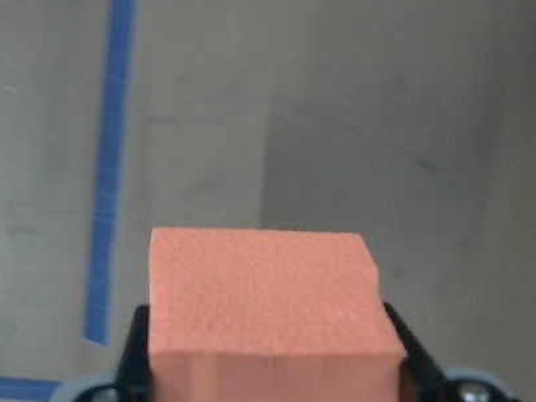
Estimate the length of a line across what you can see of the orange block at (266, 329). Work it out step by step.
Physical size ≈ 5.2 cm
Opposite edges: (150, 329), (393, 329)
Size in the image = 393 - 150 = 243 px
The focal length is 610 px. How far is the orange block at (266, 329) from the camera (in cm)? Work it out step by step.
Depth = focal length · physical size / size in the image = 610 · 5.2 / 243 = 13.1 cm
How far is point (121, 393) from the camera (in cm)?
11.0
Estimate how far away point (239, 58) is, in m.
0.24
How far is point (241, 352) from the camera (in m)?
0.12
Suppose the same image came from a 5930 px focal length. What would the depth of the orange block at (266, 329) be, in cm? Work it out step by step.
Depth = focal length · physical size / size in the image = 5930 · 5.2 / 243 = 126.9 cm
